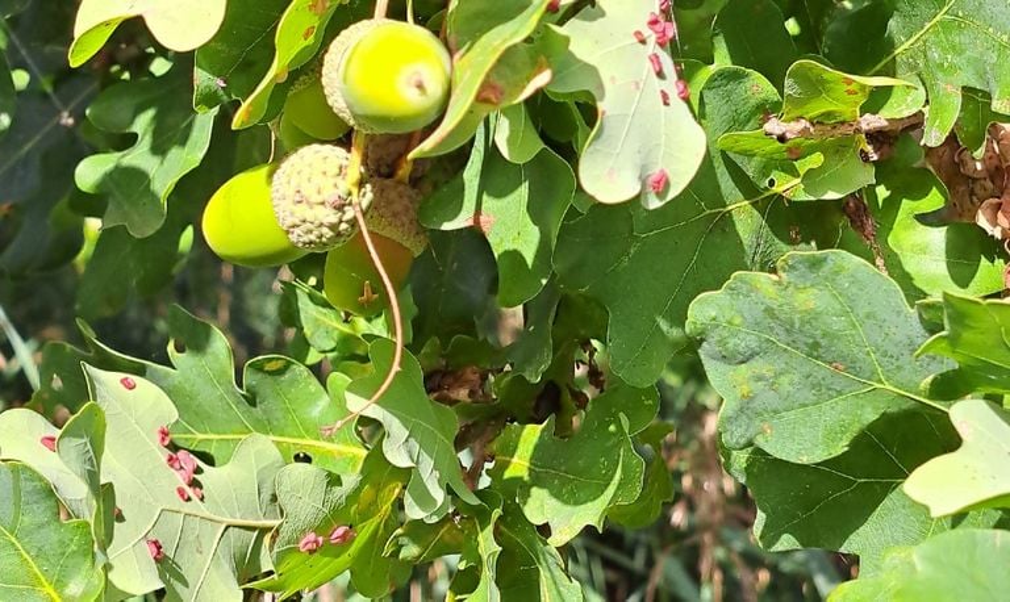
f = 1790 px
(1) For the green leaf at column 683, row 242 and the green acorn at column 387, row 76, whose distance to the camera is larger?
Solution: The more distant is the green leaf.
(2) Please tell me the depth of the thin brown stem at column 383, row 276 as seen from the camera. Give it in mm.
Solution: Looks like 308 mm.
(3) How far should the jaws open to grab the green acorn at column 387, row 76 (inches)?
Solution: Somewhere near 0.7 in.
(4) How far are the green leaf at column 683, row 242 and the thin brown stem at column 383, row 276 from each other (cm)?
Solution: Roughly 6.0 cm.
